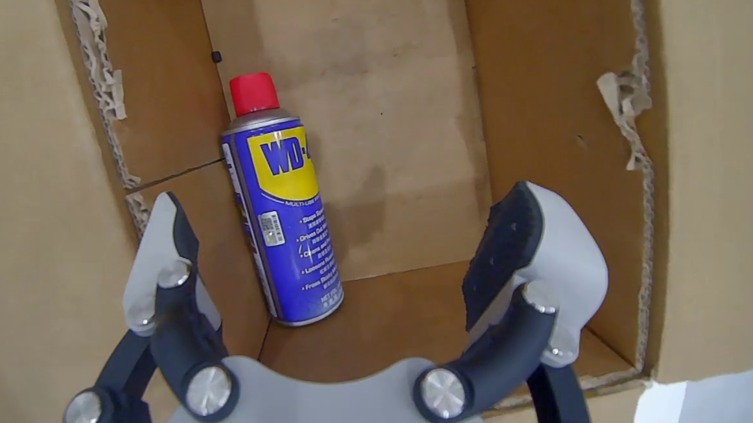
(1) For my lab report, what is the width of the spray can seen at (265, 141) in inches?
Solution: 2.3 inches
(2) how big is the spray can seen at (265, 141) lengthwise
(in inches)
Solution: 7.7 inches
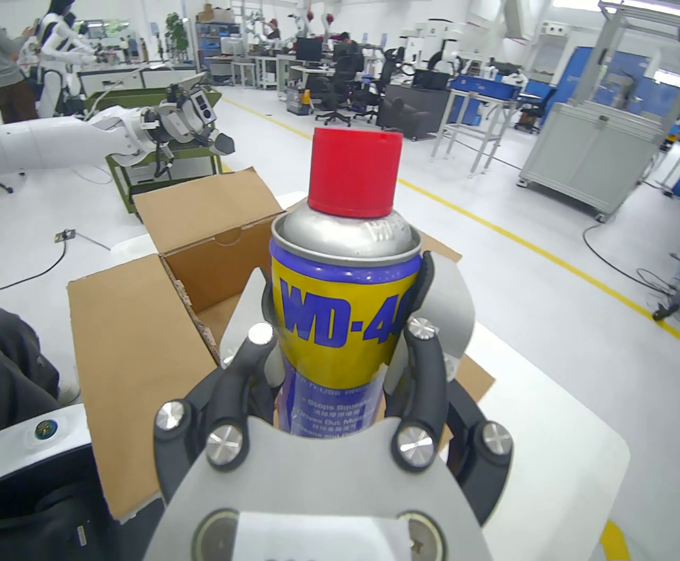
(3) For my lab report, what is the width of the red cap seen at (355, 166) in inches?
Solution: 1.2 inches
